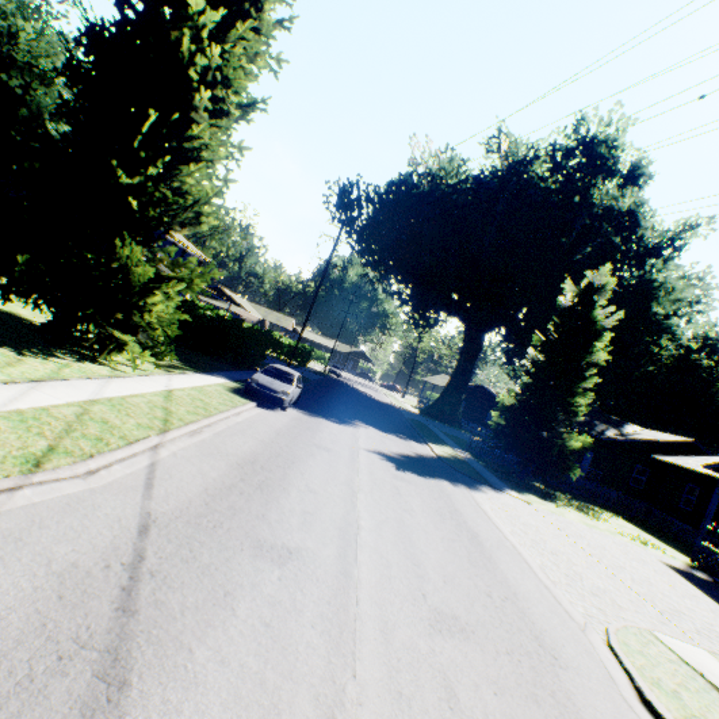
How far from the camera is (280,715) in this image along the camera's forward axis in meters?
3.62

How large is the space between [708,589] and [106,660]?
65.8 feet

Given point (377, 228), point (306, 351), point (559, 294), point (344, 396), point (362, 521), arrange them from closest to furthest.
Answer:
point (362, 521) → point (344, 396) → point (559, 294) → point (377, 228) → point (306, 351)

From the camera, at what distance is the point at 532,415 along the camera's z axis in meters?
26.0

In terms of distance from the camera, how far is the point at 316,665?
4365mm

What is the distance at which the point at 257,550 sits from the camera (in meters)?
6.19

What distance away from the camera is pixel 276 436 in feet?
44.1

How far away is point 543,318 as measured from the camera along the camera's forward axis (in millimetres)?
45885

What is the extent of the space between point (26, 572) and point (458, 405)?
175 ft

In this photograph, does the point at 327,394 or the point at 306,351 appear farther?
the point at 306,351

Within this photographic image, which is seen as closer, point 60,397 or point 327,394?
point 60,397

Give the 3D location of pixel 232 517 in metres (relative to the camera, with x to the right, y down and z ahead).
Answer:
(-2.04, 2.54, 6.88)

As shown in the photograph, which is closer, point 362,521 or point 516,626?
point 516,626

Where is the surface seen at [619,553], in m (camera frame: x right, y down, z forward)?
(9.59, 7.16, 16.11)

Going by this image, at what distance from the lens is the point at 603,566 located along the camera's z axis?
13.1 metres

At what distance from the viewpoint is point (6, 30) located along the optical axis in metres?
21.6

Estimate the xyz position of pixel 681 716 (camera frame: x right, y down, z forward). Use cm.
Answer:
(443, 492, 600)

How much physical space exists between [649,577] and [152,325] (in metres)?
20.0

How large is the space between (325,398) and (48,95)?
936 inches

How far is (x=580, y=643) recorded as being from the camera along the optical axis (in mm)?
7221

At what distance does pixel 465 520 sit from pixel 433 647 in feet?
22.8

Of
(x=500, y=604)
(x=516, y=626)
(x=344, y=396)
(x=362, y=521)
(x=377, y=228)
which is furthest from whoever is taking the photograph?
(x=377, y=228)

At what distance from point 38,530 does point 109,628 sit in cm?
170
